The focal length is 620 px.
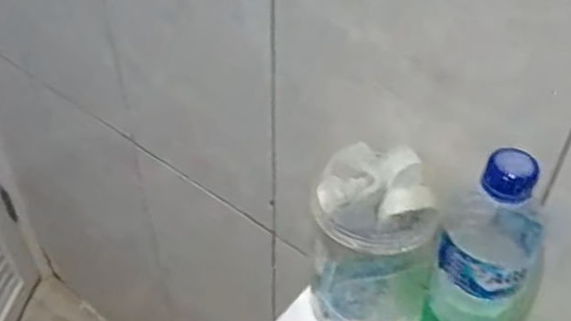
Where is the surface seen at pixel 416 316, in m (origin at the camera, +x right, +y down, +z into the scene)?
(0.114, 0.137, 0.563)

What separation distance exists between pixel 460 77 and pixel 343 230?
138 mm

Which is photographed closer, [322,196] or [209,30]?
[322,196]

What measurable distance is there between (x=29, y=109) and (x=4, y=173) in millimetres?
165

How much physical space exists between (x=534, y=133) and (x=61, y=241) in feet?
4.604

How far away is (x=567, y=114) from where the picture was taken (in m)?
0.412

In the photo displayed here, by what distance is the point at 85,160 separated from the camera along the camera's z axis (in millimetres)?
1570

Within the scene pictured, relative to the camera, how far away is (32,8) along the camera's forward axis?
49.65 inches

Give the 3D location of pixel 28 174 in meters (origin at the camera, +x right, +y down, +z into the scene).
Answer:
(-0.616, 0.035, 1.446)

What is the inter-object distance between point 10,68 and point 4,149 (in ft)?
0.632

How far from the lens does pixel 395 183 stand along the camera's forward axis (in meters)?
0.478

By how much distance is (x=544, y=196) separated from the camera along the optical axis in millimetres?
459

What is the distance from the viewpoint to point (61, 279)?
1.640 metres

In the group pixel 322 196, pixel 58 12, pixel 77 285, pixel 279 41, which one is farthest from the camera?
pixel 77 285

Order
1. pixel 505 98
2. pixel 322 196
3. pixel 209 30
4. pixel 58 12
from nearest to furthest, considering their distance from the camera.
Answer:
pixel 505 98 < pixel 322 196 < pixel 209 30 < pixel 58 12

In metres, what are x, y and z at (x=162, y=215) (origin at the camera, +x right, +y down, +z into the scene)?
(-0.203, 0.090, 1.014)

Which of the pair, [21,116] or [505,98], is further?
[21,116]

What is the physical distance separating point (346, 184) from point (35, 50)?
3.420ft

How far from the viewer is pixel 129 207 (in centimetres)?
172.2

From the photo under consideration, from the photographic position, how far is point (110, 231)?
5.589ft

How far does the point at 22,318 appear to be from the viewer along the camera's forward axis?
1545 mm

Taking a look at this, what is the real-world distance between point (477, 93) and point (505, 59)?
37mm

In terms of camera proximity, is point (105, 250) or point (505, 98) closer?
point (505, 98)
